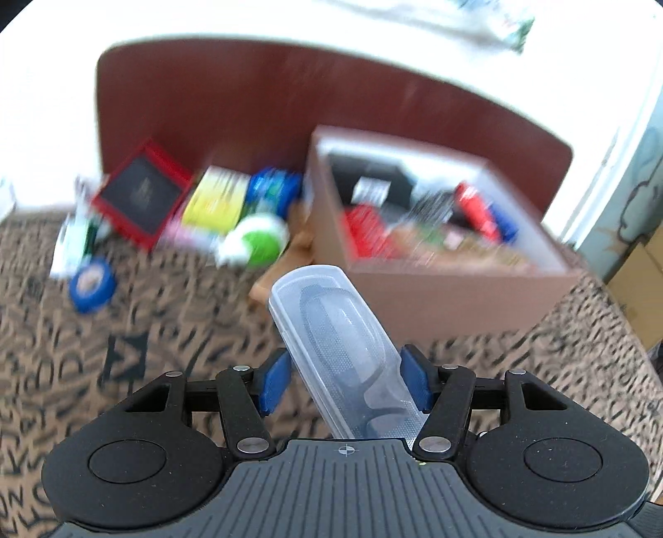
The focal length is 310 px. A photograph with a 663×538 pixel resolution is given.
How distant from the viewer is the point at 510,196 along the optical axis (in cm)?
42.2

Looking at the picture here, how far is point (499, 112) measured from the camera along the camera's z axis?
1.363ft

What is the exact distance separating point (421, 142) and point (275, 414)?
42.5 cm

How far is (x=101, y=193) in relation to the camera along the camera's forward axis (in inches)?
10.82

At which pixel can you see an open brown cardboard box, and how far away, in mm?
[456,294], 266 mm

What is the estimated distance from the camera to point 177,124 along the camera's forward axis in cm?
34.6

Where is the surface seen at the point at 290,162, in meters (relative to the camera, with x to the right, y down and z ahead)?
(-0.079, -0.176, 0.428)

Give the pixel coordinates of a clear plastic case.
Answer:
[343, 355]

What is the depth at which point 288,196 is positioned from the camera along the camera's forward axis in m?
0.401

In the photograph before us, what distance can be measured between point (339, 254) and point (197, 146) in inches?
11.89

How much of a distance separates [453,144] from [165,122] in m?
0.442

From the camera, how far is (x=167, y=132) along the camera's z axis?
1.146 feet

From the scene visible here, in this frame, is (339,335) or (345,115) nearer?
(339,335)

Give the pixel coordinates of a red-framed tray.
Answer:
(140, 194)

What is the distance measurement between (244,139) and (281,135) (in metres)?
0.052

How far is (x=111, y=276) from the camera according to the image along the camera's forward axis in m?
0.265

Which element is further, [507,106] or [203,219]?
[507,106]

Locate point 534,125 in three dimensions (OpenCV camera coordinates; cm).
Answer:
(35.1, -28.8, 43.8)

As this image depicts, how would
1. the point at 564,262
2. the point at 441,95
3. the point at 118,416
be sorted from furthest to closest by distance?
1. the point at 441,95
2. the point at 564,262
3. the point at 118,416

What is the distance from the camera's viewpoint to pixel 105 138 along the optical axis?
0.319 m

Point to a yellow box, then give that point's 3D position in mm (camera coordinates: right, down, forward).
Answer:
[216, 203], at (-160, -97, 353)

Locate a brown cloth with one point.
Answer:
[174, 314]
